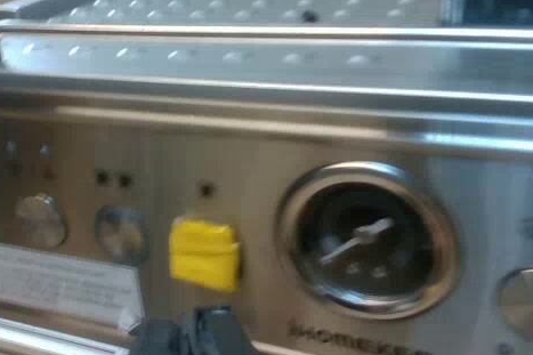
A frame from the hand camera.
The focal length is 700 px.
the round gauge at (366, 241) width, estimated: 0.047 m.
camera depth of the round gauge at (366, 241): 0.186 m.
